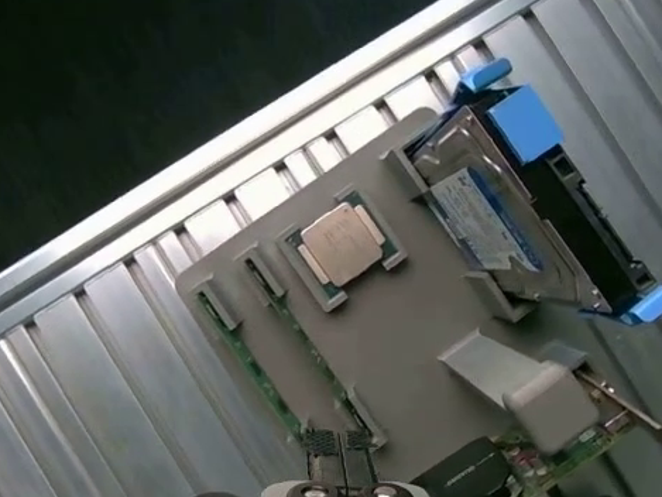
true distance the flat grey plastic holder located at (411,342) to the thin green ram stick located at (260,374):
100 millimeters
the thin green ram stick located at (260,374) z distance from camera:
349 millimeters
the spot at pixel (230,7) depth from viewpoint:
1221 millimeters
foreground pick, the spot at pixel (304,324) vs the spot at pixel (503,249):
the spot at pixel (503,249)
